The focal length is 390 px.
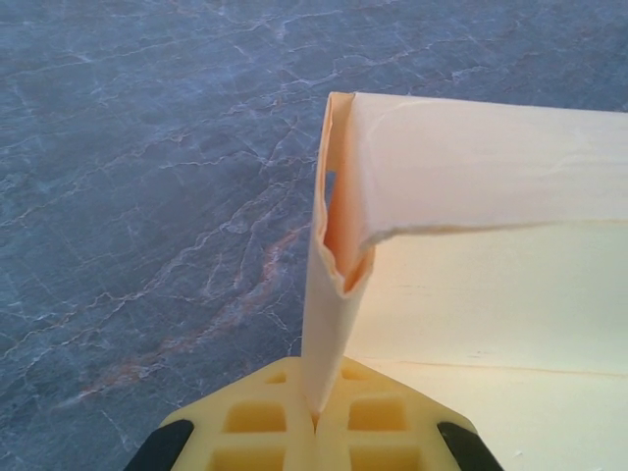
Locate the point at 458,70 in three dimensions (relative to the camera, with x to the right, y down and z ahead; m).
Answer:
(0.117, -0.130, 0.300)

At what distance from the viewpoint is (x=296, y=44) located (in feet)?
0.95

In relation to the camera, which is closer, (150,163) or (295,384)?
(295,384)

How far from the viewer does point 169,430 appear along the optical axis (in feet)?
0.20

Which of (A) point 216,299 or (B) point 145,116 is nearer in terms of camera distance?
(A) point 216,299

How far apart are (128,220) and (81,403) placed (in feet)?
0.28

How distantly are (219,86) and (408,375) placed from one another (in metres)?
0.21

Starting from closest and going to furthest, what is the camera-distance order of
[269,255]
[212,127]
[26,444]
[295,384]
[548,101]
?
[295,384] → [26,444] → [269,255] → [212,127] → [548,101]

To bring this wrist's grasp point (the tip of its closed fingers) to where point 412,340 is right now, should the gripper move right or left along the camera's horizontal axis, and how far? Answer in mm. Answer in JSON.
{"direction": "right", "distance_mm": 32}

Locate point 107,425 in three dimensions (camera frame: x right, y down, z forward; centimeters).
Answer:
(-7.4, 7.0, 14.1)

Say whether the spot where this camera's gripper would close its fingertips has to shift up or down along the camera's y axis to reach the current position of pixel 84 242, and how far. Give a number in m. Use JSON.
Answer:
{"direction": "up", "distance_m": 0.032}

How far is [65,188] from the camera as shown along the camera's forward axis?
193mm

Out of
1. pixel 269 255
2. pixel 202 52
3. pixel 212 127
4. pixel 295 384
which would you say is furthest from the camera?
pixel 202 52

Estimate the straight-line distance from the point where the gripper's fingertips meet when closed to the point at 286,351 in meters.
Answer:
0.07

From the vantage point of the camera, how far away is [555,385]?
0.14 m

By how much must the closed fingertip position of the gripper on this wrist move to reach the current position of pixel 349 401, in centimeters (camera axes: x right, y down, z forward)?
(0.6, -0.4, -2.2)

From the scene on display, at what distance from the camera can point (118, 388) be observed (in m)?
0.15

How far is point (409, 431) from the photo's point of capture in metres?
0.06

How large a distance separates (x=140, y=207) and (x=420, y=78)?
0.714ft

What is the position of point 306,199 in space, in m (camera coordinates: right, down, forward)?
(-0.001, -0.020, 0.210)

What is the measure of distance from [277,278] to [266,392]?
0.358 feet

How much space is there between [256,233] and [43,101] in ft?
0.50

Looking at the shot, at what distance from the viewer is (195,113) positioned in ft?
0.77

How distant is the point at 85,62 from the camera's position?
0.810 ft

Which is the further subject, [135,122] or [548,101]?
[548,101]

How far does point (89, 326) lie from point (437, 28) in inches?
13.49

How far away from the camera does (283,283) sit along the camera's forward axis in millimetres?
182
